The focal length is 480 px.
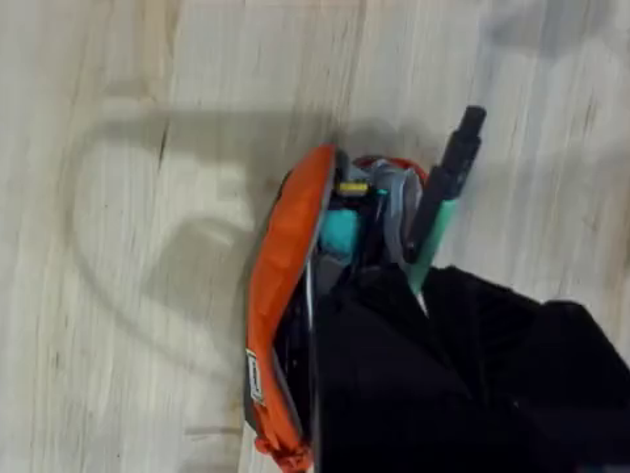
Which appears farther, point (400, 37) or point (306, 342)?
point (400, 37)

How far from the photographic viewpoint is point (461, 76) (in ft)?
1.255

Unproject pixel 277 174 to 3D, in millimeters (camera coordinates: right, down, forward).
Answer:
(-29, -48, 367)

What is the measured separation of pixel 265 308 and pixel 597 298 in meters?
0.304

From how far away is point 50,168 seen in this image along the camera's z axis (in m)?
0.342

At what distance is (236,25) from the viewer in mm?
354

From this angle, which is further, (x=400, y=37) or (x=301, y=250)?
(x=400, y=37)

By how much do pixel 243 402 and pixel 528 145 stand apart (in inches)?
12.20

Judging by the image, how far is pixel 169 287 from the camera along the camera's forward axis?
1.184 ft

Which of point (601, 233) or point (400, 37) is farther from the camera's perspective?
point (601, 233)

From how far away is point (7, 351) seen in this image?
0.347m

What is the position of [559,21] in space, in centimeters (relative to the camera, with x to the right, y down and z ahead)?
(19.7, -17.3, 39.1)

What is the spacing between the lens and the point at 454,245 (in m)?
0.392

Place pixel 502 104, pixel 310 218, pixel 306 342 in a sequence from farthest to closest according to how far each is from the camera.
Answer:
pixel 502 104
pixel 306 342
pixel 310 218

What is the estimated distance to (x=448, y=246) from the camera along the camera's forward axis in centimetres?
39.1

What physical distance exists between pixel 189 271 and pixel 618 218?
0.360 metres

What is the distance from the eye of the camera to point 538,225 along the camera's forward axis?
40.2 centimetres

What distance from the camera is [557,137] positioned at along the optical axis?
1.307 feet

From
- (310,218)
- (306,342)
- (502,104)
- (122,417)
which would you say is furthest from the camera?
(502,104)

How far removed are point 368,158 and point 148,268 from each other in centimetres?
18.7

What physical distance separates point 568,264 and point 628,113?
0.135 metres

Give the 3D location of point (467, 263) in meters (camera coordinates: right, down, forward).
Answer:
(0.125, 0.022, 0.395)

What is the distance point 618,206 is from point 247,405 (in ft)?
1.150
